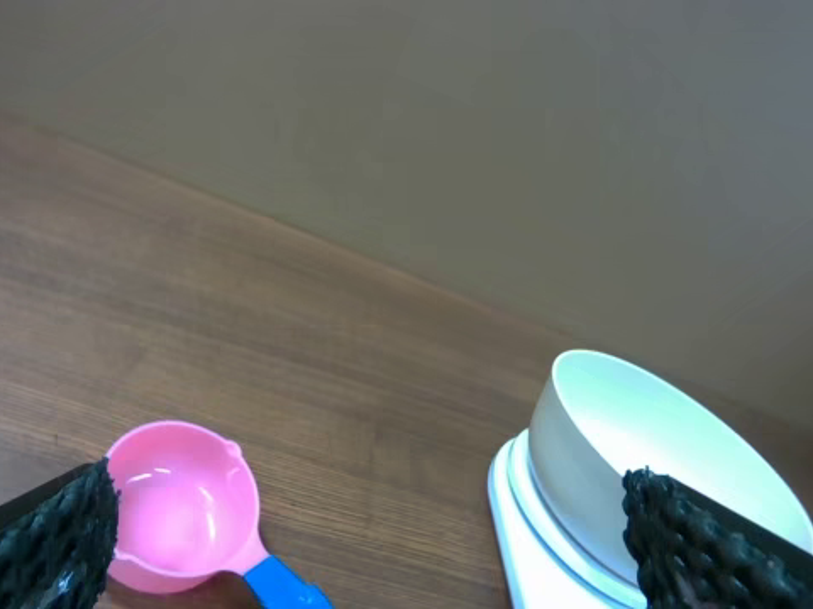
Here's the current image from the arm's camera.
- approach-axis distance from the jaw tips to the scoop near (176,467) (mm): 137
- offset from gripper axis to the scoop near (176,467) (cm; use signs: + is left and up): (10.2, -11.9)
